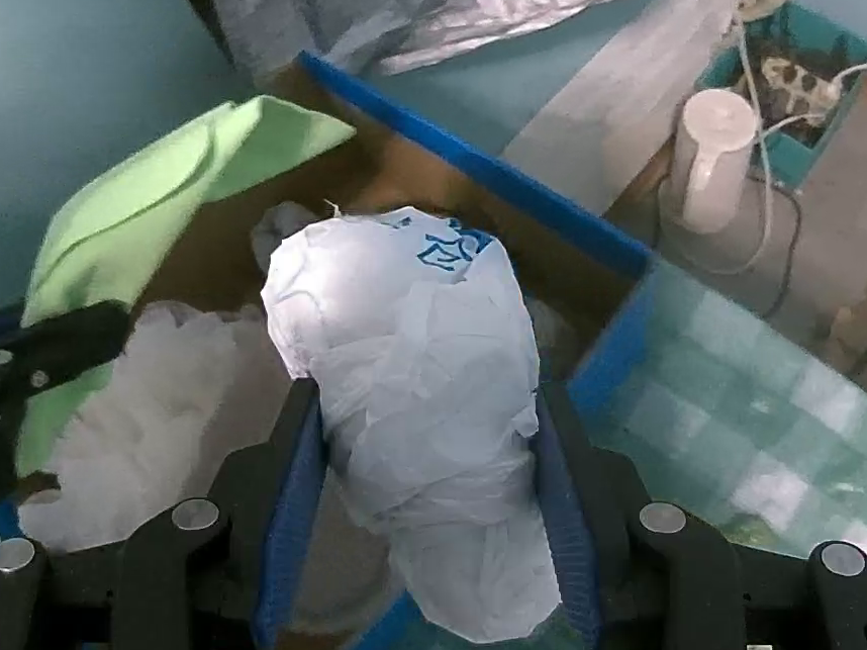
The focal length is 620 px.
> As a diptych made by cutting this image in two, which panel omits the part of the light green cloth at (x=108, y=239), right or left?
Right.
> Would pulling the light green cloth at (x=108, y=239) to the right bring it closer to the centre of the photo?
Yes.
